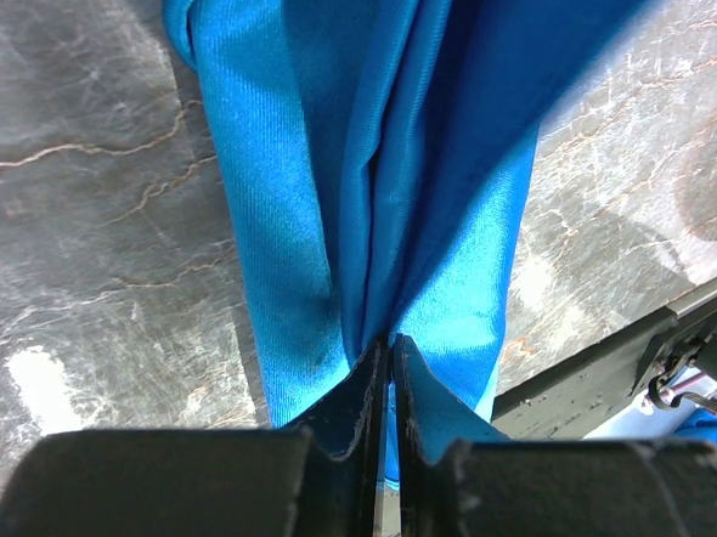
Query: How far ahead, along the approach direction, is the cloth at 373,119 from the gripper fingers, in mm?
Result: 17 millimeters
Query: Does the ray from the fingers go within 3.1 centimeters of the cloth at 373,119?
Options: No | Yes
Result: No
